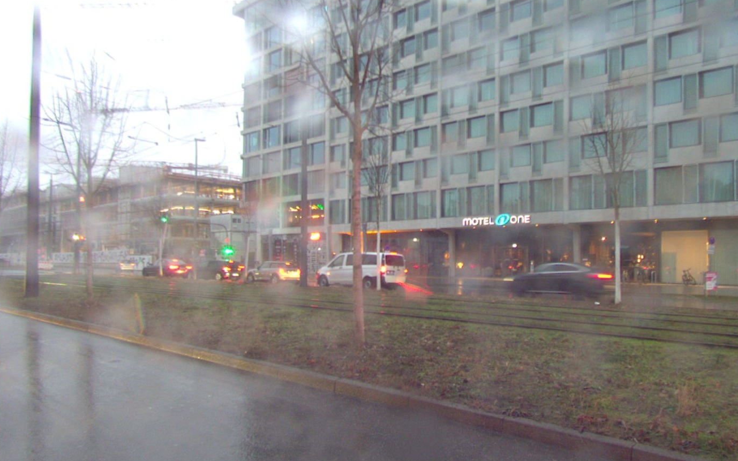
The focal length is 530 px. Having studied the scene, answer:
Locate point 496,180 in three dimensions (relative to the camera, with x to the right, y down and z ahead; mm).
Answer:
(10175, -3828, 42050)

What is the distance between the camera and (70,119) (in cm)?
1459

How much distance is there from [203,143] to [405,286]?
1698 centimetres

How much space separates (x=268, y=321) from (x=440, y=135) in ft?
123

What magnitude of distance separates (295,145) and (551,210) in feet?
112

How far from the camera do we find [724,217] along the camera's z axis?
31342 mm

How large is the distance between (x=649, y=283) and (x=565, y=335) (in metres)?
31.6

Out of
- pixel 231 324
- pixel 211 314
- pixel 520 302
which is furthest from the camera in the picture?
pixel 520 302

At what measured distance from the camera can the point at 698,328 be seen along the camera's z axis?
9.56 meters

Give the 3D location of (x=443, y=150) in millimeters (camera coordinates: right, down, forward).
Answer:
(6537, -6719, 46042)

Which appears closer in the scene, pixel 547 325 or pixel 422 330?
pixel 422 330

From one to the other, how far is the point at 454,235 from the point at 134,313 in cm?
3660

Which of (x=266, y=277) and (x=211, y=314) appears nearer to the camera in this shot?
(x=211, y=314)

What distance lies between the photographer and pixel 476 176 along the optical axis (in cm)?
4347

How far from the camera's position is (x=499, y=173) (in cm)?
4197

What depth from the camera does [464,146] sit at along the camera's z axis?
1761 inches

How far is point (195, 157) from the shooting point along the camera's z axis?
3417 centimetres

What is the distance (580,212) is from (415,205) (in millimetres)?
15446

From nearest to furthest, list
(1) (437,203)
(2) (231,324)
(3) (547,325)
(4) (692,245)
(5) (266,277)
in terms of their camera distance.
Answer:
(3) (547,325) < (2) (231,324) < (4) (692,245) < (5) (266,277) < (1) (437,203)

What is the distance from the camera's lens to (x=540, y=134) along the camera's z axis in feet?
130

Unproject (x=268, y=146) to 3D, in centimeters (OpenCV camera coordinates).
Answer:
(-1246, -1015, 6785)

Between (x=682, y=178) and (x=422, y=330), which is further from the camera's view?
(x=682, y=178)

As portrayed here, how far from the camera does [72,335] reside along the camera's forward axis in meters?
10.1
